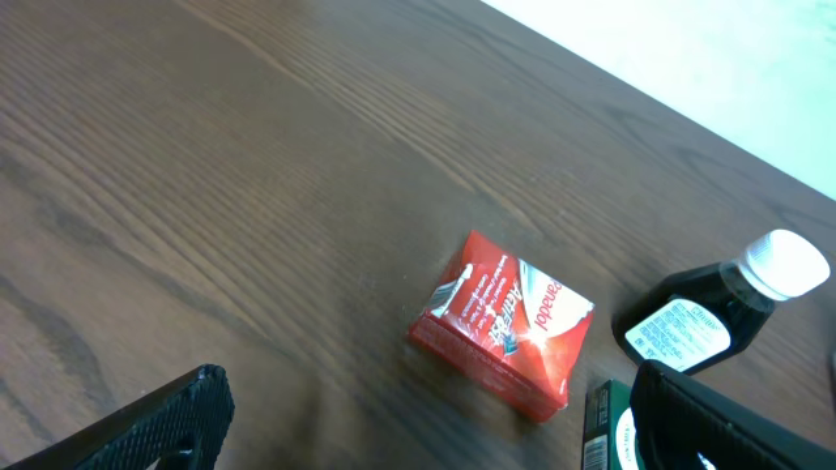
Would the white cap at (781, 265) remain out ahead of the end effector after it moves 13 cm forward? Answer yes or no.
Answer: No
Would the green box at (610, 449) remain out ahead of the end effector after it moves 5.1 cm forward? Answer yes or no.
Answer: Yes
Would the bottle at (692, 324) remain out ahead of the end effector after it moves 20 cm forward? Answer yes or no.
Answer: No
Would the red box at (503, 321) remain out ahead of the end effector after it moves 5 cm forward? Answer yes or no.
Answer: Yes
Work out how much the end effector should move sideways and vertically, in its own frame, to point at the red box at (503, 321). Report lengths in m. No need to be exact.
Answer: 0.04 m to the right / 0.06 m down
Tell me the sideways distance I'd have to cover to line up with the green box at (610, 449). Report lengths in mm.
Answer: 93 mm to the right
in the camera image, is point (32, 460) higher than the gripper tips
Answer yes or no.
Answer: No
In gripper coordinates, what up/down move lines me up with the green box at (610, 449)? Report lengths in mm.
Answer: 110 mm down
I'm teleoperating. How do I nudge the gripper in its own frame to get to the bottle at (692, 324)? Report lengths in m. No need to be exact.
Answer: 0.15 m to the right / 0.07 m down / 0.12 m forward
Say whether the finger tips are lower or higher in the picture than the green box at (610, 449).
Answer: Higher
